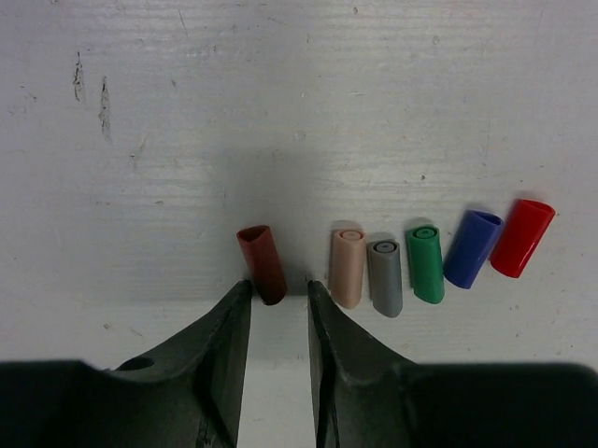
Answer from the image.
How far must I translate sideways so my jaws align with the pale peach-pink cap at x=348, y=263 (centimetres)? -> 2.5 to the right
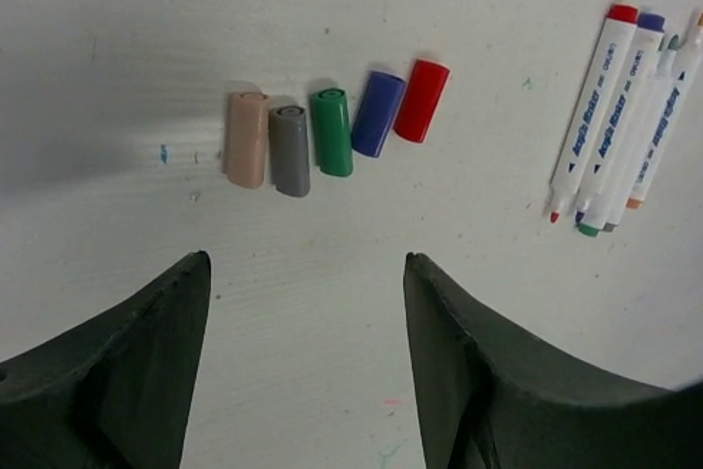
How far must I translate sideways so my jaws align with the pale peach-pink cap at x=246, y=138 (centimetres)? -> 2.4 to the left
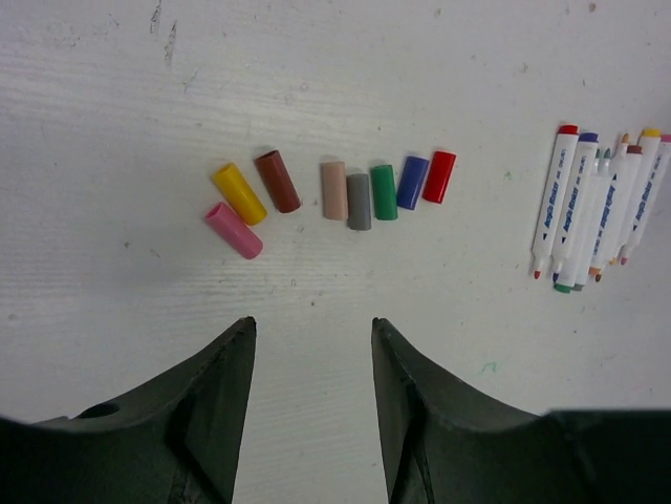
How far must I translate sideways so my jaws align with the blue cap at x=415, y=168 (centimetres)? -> 5.1 to the right
